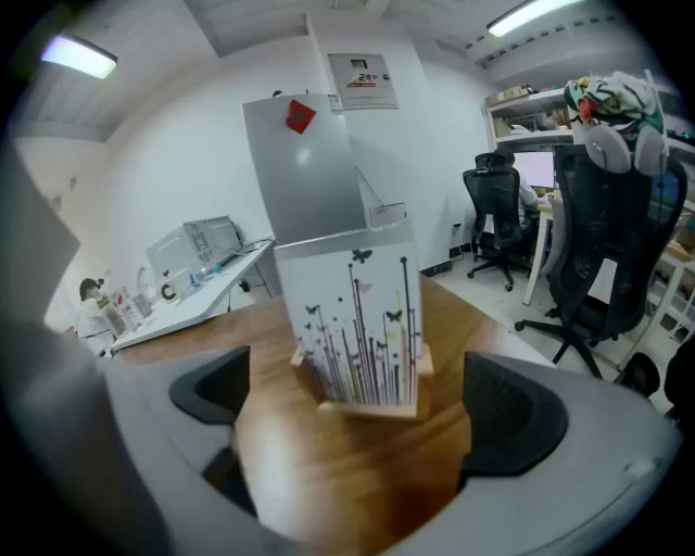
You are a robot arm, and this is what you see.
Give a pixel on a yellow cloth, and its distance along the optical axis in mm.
Can't see any yellow cloth

depth from camera for the small wooden card holder
Give it in mm. Digits only.
108

Which of these is closer to the viewer: point <393, 357> or point <364, 196>?
point <393, 357>

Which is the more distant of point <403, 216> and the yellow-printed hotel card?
No yellow-printed hotel card visible

